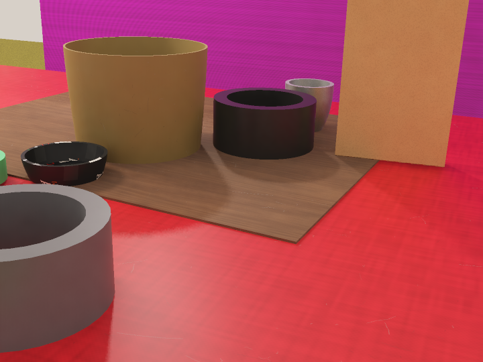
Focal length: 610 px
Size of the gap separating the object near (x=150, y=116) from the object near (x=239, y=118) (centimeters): 1 cm
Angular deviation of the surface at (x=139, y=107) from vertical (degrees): 4 deg
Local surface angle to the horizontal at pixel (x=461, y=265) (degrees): 0 deg
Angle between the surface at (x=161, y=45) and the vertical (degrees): 2 deg
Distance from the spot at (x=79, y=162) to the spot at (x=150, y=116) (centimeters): 8 cm
